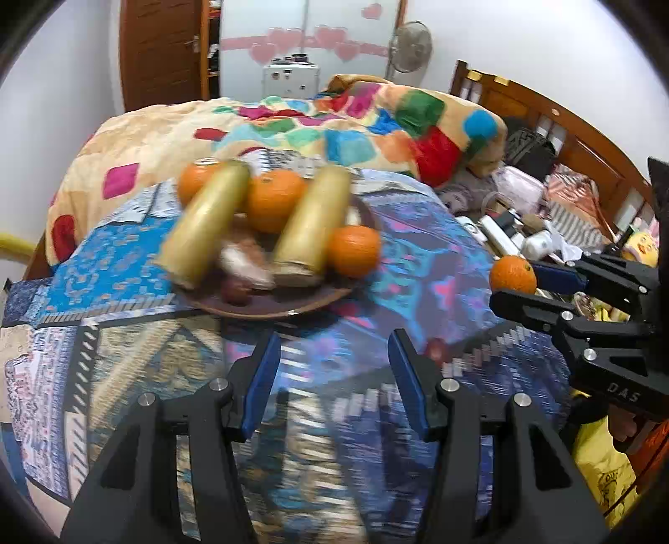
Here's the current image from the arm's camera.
Question: farther from camera: the point at (x=441, y=415) or the point at (x=302, y=310)?
Answer: the point at (x=302, y=310)

Question: In three-dimensional space, how far apart are the point at (x=302, y=310) and the plate at (x=292, y=311)? Measure in centimetres.
Answer: about 0.6 cm

Question: depth of the plate at (x=292, y=311)
Measure in centimetres.
Answer: about 15.7 cm

Question: Tell me the depth offset from the point at (x=303, y=363) to the point at (x=149, y=254). Measure in centimetres.
Answer: about 4.9 cm

